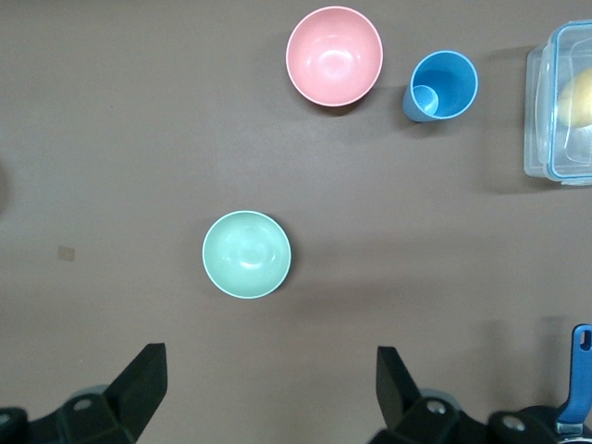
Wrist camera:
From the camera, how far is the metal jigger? no metal jigger in view
